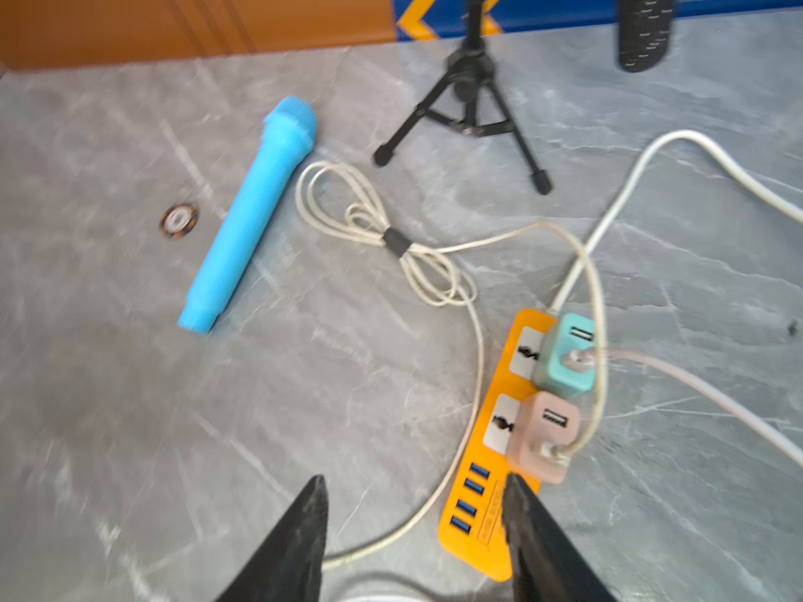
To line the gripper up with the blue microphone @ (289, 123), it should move 13 cm to the left and 8 cm up.
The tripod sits 28 cm from the gripper's fingertips.
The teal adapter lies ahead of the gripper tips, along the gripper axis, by 9 cm.
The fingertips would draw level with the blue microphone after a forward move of 30 cm.
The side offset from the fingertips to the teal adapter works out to 8 cm to the right.
